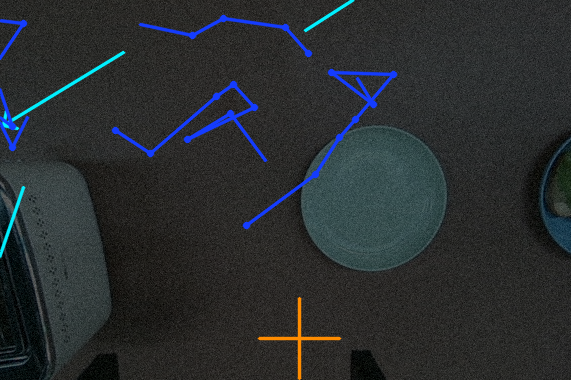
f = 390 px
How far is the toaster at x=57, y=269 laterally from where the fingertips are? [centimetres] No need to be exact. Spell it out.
Twenty-two centimetres left
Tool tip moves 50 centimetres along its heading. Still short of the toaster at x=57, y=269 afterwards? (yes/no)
No
